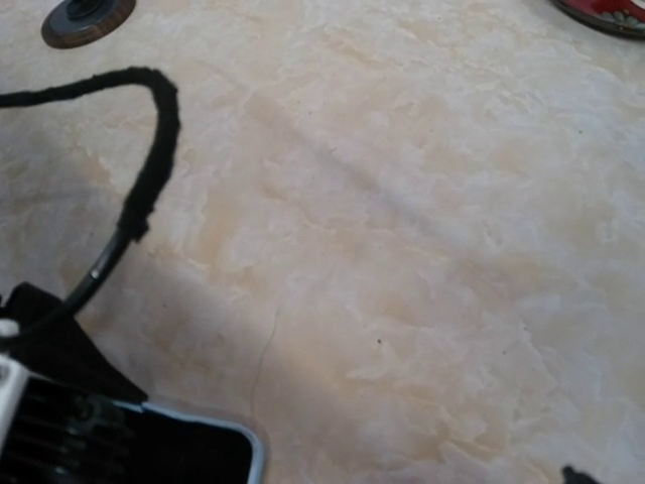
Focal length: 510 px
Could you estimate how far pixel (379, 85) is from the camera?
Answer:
34.3cm
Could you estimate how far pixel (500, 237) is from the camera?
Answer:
27.3cm
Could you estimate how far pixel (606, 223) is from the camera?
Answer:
27.0cm
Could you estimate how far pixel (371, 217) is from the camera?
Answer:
28.9cm
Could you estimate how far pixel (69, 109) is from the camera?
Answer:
37.0cm
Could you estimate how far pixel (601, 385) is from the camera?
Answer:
22.6cm
